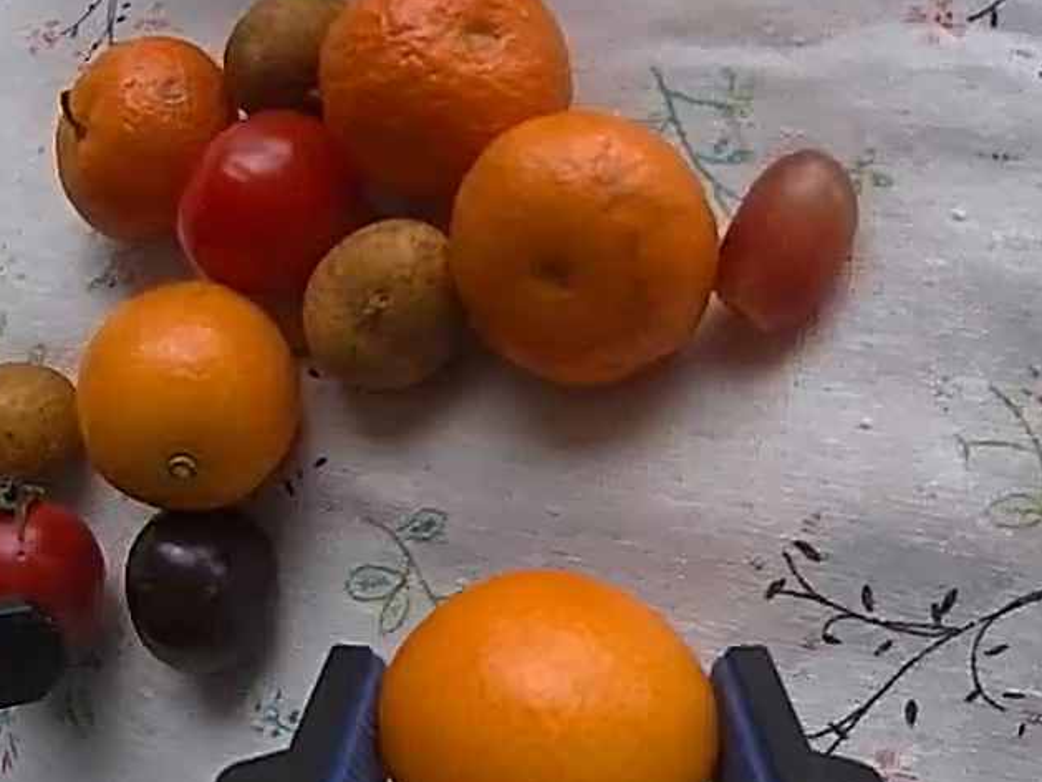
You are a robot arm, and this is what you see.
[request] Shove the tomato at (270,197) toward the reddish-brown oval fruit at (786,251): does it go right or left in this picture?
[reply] Right
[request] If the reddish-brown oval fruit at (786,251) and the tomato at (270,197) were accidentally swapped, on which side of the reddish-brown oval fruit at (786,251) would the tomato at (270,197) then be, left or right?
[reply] Right
